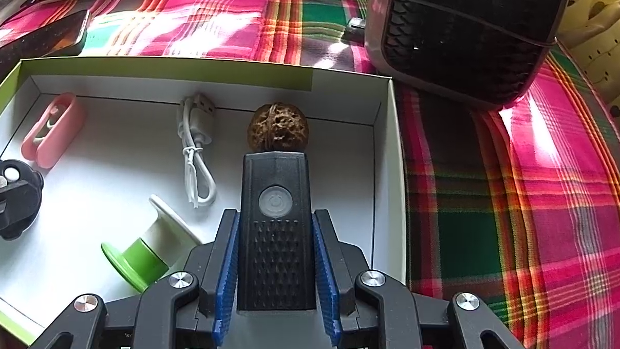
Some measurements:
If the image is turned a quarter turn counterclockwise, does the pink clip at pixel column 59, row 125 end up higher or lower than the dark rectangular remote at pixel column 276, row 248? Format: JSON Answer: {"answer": "lower"}
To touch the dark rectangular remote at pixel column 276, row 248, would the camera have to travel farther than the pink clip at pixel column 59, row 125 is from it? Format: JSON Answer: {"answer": "no"}
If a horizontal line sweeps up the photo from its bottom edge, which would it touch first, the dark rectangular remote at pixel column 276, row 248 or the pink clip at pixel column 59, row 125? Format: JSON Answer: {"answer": "the dark rectangular remote"}
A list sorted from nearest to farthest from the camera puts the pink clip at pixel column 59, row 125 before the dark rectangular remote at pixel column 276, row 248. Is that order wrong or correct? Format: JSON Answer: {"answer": "wrong"}
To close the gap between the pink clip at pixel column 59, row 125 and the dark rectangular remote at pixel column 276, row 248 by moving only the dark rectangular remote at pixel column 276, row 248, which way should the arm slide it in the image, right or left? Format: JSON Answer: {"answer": "left"}
